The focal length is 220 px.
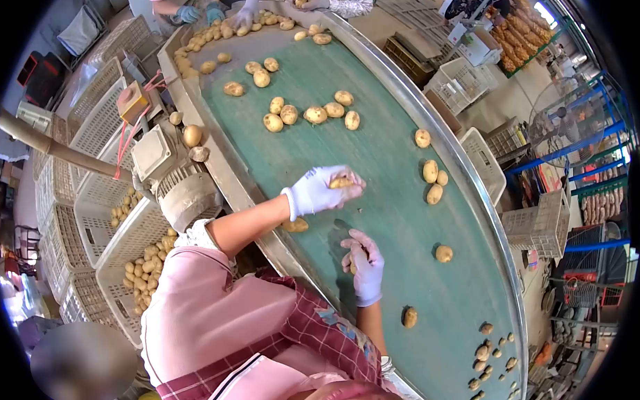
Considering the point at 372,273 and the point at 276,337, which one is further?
the point at 372,273

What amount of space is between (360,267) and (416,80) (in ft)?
6.630

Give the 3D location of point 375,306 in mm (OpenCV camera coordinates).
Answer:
(112, 212, 381)

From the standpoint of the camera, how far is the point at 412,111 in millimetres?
551

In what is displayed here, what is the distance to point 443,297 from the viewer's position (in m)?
0.490

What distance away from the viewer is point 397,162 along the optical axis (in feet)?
1.761

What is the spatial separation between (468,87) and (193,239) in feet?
7.939

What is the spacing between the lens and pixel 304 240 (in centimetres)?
47.4

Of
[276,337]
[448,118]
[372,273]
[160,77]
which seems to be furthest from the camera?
[448,118]

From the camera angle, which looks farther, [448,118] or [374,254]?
[448,118]

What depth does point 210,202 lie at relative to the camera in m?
0.395

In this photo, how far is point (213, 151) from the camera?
418 mm

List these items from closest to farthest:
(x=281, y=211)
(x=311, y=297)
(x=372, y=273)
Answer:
(x=311, y=297) < (x=281, y=211) < (x=372, y=273)

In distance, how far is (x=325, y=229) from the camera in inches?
19.13

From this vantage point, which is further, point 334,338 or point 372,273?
point 372,273

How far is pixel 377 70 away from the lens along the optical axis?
55.8 cm

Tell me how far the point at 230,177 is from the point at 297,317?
0.996 feet

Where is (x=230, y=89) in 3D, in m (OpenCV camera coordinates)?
(-0.233, -0.291, 0.474)

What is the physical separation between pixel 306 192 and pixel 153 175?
0.313 meters

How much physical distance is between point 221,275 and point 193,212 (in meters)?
0.157

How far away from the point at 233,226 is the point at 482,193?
0.672m

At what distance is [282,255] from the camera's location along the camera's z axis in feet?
1.351

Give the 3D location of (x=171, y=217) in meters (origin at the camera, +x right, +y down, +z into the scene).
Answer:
(-0.305, 0.037, 0.361)
